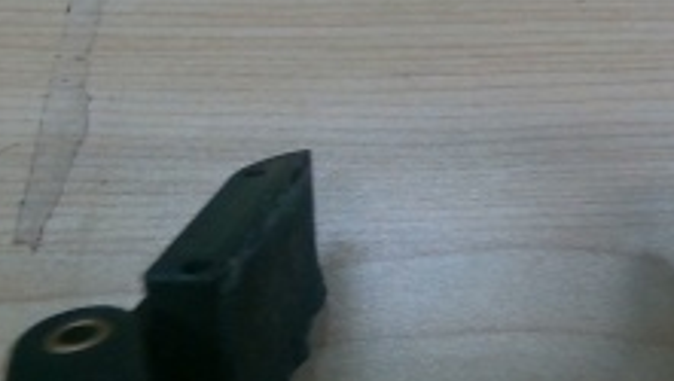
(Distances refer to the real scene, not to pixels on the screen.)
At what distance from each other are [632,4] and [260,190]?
96 millimetres

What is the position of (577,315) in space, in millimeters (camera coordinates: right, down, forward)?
(41, 21, 107)

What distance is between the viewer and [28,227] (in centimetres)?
13.2

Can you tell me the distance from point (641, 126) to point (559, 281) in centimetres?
3.7

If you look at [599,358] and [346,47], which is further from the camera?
[346,47]

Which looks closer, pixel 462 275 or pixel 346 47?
pixel 462 275

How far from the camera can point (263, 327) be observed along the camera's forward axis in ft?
0.262

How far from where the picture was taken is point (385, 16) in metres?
0.143

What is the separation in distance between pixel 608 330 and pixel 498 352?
1.9 centimetres

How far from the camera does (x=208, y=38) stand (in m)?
0.147

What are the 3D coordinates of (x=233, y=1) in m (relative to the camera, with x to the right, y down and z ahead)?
(-0.022, -0.042, 0.151)

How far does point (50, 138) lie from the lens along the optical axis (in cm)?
14.1

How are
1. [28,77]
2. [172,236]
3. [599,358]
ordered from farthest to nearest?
[28,77] > [172,236] > [599,358]

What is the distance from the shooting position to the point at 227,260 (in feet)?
0.241

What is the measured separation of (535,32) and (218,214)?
3.32 inches

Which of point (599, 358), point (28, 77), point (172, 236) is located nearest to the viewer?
point (599, 358)

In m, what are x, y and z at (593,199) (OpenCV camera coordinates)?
(0.047, 0.002, 0.116)

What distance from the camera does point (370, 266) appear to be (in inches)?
4.64

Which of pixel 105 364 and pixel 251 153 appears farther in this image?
pixel 251 153

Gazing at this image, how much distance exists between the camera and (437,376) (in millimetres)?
107

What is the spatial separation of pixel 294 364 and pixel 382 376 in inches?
0.66

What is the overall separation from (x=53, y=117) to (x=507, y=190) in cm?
9.1

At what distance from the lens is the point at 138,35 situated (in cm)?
15.0
